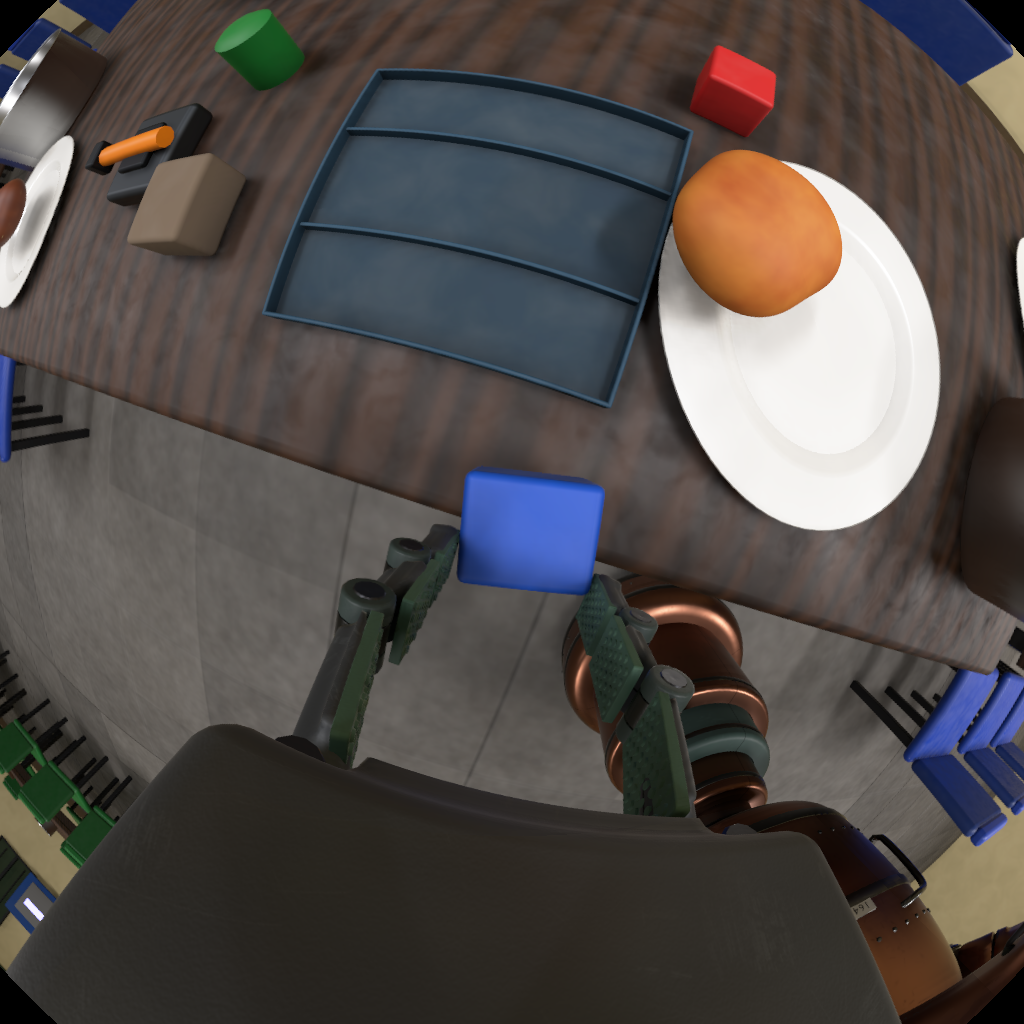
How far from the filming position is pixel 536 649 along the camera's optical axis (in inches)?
46.87

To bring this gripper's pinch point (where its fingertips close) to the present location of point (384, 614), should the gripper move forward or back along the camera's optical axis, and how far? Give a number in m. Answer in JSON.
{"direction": "back", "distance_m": 0.063}

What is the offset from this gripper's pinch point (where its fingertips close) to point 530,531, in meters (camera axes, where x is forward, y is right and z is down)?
(0.006, 0.005, -0.026)

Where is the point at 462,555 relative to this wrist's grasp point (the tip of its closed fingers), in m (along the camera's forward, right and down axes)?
(0.008, -0.024, -0.015)

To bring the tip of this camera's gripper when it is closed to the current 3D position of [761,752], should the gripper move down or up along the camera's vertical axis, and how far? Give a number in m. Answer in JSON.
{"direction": "down", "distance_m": 0.431}

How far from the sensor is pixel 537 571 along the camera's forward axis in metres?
0.175

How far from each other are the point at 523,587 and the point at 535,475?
5.0cm

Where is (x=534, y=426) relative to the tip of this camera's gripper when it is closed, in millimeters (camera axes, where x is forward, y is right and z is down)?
(85, 11, -87)

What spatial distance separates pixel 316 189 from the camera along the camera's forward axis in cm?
20.4

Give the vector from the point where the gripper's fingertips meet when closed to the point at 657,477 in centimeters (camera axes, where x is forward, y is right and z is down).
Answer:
(8.9, 9.1, -5.6)

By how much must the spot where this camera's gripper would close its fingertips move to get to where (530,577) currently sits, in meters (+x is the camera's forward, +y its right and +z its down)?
(0.009, 0.005, -0.006)

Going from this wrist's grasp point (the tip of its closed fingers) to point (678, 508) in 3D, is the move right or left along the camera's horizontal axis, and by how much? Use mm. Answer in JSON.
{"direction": "right", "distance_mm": 108}

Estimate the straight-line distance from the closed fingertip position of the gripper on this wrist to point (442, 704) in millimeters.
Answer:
1273

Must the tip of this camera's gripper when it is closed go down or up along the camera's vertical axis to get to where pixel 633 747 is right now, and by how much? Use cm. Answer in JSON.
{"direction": "down", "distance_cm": 3.3}

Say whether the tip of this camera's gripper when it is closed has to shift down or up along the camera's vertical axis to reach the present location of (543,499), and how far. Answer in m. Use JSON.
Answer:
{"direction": "up", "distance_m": 0.039}

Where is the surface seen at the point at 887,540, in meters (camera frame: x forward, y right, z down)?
(0.258, 0.332, 0.025)

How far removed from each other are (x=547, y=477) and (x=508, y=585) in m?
0.050

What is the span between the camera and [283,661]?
126.1 cm

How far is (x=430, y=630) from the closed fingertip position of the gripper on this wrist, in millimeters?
1102

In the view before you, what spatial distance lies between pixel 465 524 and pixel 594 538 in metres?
0.055
